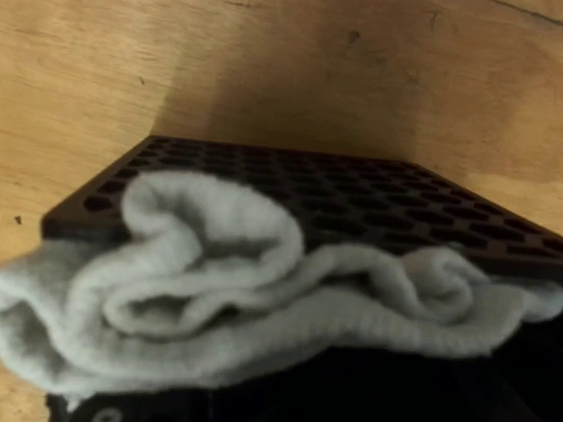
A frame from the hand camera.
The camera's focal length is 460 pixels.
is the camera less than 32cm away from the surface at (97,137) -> Yes
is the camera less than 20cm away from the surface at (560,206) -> No
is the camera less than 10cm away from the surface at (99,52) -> No
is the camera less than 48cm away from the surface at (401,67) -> Yes
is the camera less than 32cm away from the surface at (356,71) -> Yes
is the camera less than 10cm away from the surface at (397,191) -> No
